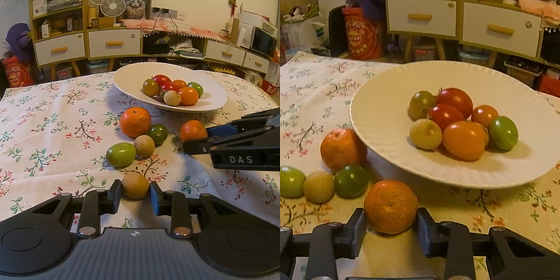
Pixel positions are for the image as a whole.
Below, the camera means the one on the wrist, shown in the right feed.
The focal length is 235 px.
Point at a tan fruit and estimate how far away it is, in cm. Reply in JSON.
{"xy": [318, 187], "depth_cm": 18.2}
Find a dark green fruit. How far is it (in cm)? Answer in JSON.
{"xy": [351, 181], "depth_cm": 18.1}
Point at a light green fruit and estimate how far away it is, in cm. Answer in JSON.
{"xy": [287, 181], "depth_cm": 18.6}
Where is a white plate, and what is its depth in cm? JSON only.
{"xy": [386, 115], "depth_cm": 23.0}
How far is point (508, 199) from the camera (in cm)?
17.5
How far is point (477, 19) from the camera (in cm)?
87.4
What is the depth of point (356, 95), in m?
0.229
